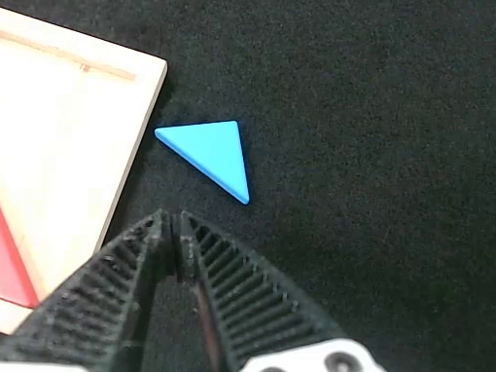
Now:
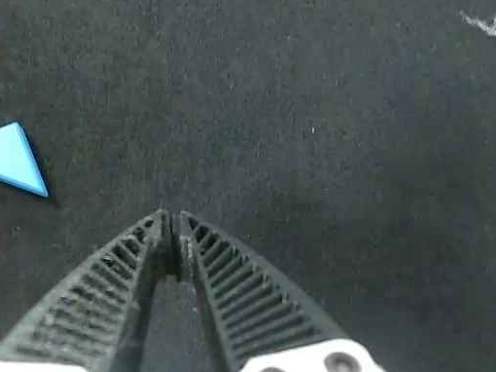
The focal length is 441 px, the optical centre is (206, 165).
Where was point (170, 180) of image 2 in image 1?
[368, 226]
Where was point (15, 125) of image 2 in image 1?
[233, 123]
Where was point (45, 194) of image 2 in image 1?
[245, 201]
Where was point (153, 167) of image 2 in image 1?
[353, 207]
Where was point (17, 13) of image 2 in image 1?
[251, 6]
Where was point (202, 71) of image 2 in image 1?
[425, 120]
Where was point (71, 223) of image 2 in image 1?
[261, 238]
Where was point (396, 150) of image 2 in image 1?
out of view
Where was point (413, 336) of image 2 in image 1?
out of view
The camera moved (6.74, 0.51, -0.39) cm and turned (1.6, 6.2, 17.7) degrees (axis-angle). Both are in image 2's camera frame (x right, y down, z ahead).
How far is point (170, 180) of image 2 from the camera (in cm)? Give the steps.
In image 1: (368, 226)
Lens distortion: small
With the camera's turn undone = (368, 226) rotated by (-1.6, -6.2, -17.7) degrees = (329, 193)
Shift in x = 329 - 170 = 159 px
Pixels from centre = 329 - 206 = 123 px
Depth = (focal length * move right - pixels from centre * move ahead) / shift = (441 * 6.74 - 123 * (-0.39)) / 159 = (2972.34 - (-47.97)) / 159 = 3020.31 / 159 = 19.0 cm
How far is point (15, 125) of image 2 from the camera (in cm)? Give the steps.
In image 1: (233, 123)
Lens distortion: small
With the camera's turn undone = (233, 123) rotated by (-1.6, -6.2, -17.7) degrees = (174, 136)
Shift in x = 174 - 15 = 159 px
Pixels from centre = 174 - 206 = -32 px
Depth = (focal length * move right - pixels from centre * move ahead) / shift = (441 * 6.74 - (-32) * (-0.39)) / 159 = (2972.34 - 12.48) / 159 = 2959.86 / 159 = 18.6 cm
